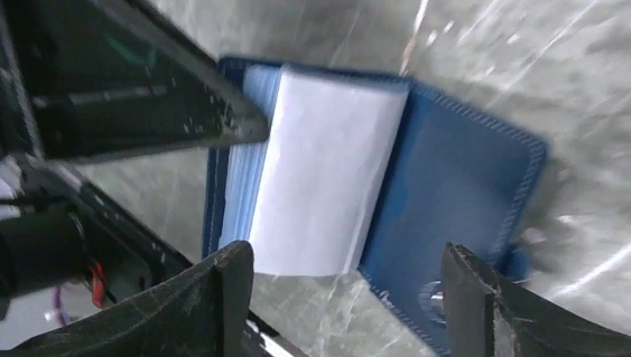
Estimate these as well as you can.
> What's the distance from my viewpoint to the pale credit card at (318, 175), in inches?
Around 8.3 inches
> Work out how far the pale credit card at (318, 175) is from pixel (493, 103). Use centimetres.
Around 8.0 centimetres
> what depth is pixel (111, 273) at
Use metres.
Around 0.397 metres
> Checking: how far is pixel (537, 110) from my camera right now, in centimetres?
Around 18.8 centimetres
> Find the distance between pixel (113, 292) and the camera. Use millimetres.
Around 399 millimetres
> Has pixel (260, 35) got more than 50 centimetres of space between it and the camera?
No
